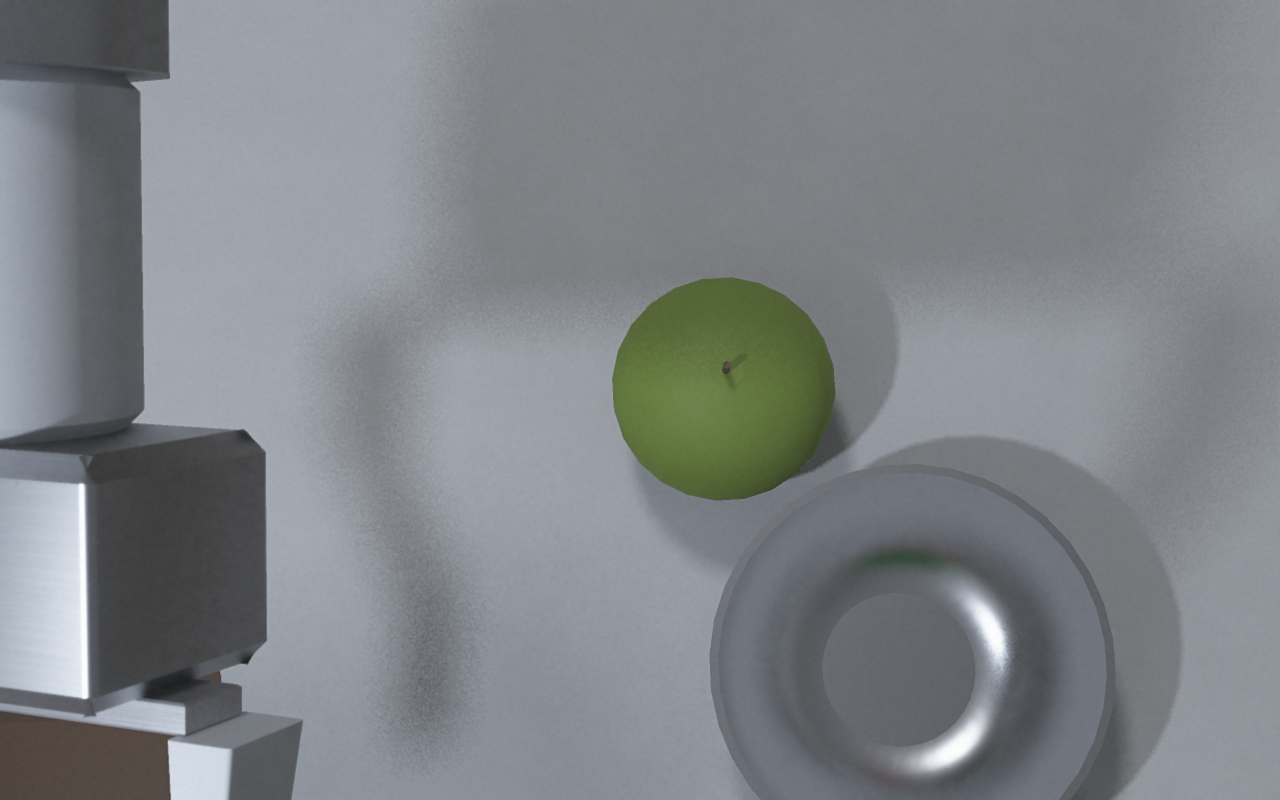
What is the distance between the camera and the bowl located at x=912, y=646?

729 millimeters

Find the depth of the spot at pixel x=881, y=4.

772 millimeters

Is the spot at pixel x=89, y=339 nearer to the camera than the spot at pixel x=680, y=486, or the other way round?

the spot at pixel x=89, y=339

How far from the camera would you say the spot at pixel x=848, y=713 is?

726 millimeters

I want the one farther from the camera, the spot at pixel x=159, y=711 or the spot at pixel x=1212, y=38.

the spot at pixel x=1212, y=38

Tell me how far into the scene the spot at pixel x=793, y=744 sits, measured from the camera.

715 millimeters

